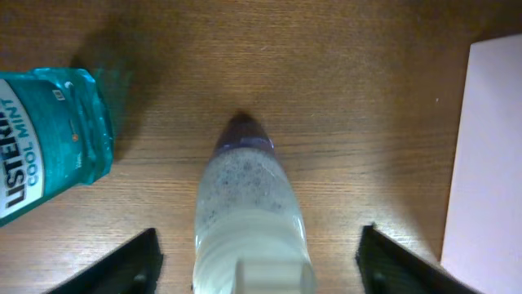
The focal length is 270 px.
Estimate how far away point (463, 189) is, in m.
0.207
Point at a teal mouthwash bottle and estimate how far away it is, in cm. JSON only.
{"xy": [57, 143], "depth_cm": 13.7}
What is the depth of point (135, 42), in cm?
18.3
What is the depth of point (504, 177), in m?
0.172
